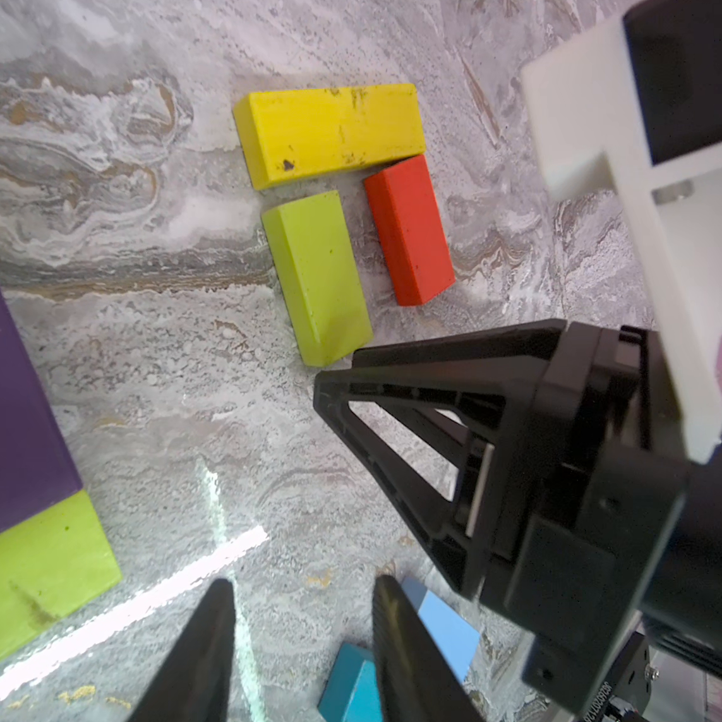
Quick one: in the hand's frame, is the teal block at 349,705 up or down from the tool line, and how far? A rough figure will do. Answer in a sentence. The teal block at 349,705 is 5 inches down.
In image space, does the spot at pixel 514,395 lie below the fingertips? No.
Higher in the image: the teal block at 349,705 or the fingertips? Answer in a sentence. The fingertips are higher in the image.
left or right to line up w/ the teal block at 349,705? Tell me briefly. Easy: right.
